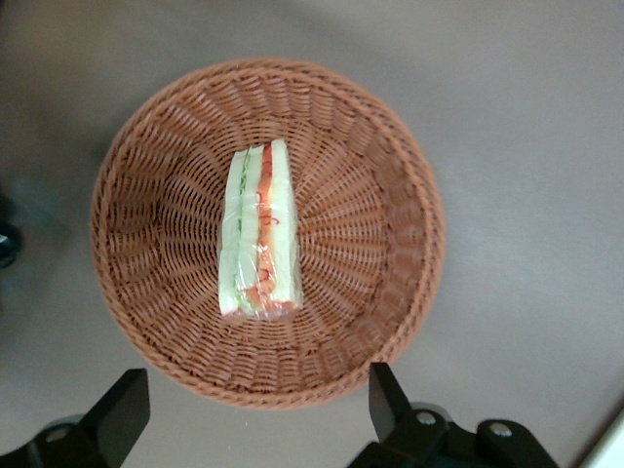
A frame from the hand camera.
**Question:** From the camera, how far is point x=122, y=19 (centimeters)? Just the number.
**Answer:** 33.8

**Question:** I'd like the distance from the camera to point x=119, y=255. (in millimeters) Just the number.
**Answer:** 331

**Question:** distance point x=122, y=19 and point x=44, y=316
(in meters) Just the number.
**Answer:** 0.300

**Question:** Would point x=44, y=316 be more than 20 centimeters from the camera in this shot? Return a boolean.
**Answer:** true

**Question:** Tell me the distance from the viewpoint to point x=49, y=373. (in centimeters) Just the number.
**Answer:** 39.6

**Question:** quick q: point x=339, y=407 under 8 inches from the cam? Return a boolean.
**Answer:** false

